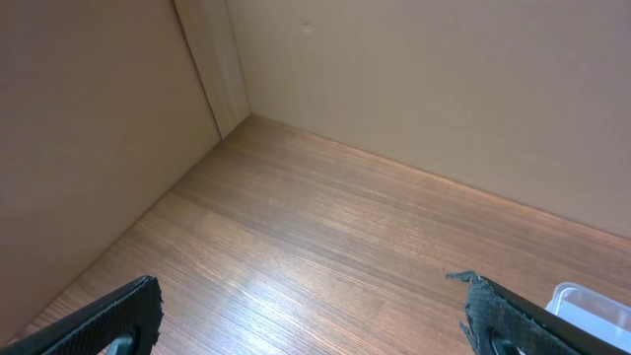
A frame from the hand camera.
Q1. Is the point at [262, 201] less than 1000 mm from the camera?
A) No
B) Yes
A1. B) Yes

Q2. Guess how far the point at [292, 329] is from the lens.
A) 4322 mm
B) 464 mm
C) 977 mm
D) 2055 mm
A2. B) 464 mm

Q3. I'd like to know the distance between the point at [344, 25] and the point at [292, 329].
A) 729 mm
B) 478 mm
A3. B) 478 mm

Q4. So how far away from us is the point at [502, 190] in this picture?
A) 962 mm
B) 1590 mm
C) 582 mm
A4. C) 582 mm

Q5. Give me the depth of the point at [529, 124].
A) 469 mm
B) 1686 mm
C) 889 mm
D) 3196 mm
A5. A) 469 mm

